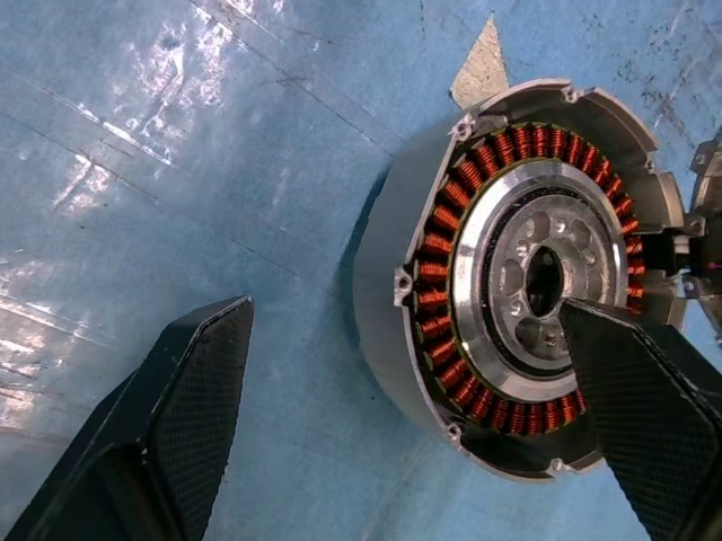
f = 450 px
1. What distance separates pixel [709, 183] from pixel [89, 95]?
Options: 8.3 centimeters | 15.3 centimeters | 28.0 centimeters
15.3 centimeters
2. What's the camera's distance to pixel [676, 470]?
Options: 9.2 centimeters | 3.1 centimeters | 6.4 centimeters | 4.5 centimeters
6.4 centimeters
3. What is the distance between the camera and pixel [709, 183]?
Options: 11.7 centimeters | 6.9 centimeters
11.7 centimeters
4. Tell me the distance from the viewpoint to pixel [591, 317].
Options: 4.4 centimeters | 8.7 centimeters | 6.2 centimeters
8.7 centimeters
5. Which of pixel [319, 70] and pixel [89, 95] is the camera farther from?
Options: pixel [319, 70] | pixel [89, 95]
pixel [319, 70]
6. Camera distance of pixel [648, 503]?
Options: 7.1 centimeters | 4.7 centimeters | 2.1 centimeters | 3.2 centimeters
7.1 centimeters
